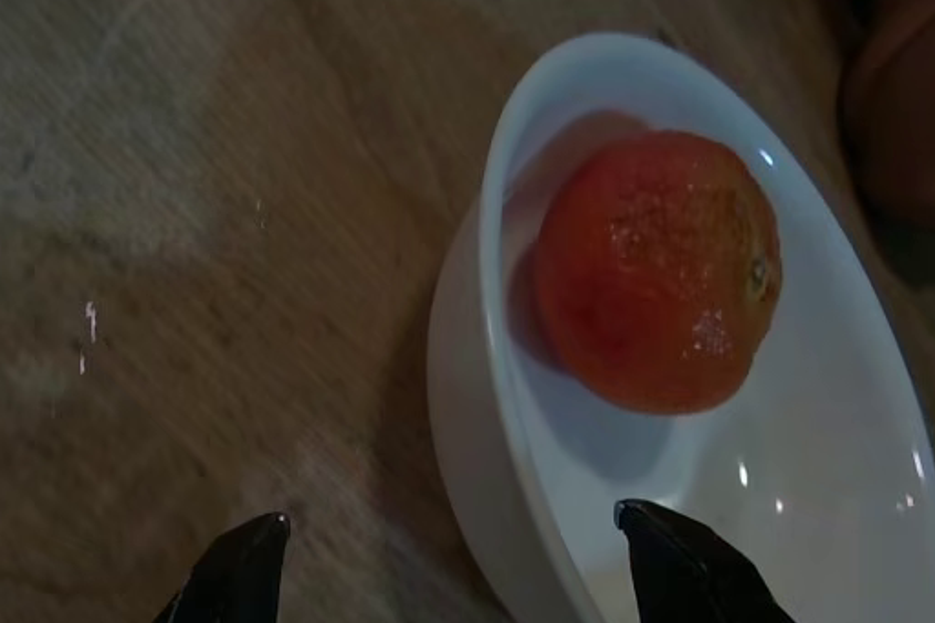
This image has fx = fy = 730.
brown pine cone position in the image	not found
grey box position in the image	no grey box in this image
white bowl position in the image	532,572
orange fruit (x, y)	658,265
